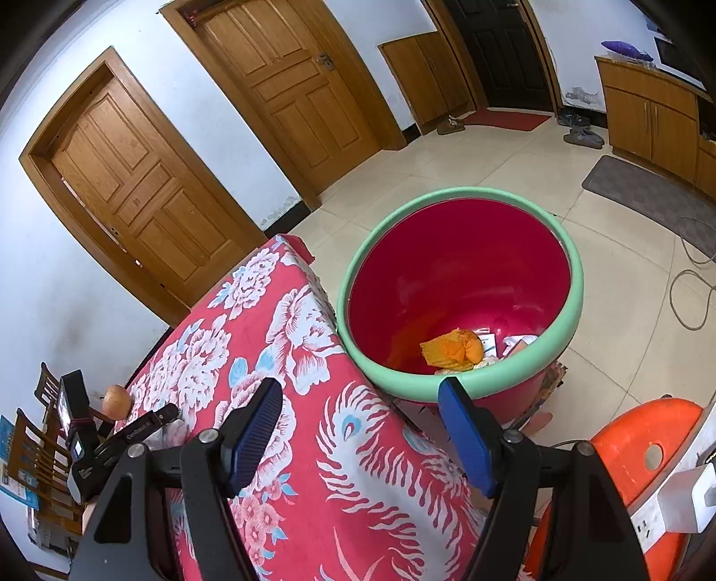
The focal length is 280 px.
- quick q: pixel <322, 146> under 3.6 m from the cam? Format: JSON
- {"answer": true}
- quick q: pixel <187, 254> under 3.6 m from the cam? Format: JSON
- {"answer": true}
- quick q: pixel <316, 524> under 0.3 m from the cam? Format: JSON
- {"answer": true}
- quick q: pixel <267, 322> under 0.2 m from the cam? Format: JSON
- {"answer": false}
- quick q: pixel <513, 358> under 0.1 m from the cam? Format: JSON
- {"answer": false}
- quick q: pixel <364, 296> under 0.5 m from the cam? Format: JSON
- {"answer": true}
